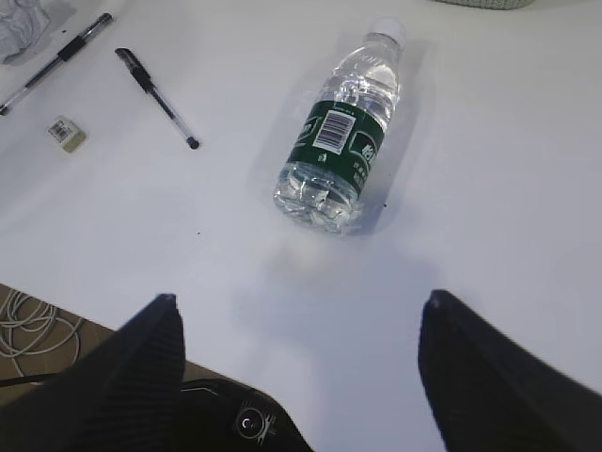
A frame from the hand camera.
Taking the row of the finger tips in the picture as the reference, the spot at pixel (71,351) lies below it.
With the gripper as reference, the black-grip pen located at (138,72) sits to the left.
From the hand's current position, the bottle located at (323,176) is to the right.
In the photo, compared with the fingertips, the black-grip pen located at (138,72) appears higher.
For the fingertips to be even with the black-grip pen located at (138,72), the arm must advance 15 inches.
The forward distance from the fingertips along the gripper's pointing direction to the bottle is 8 inches.
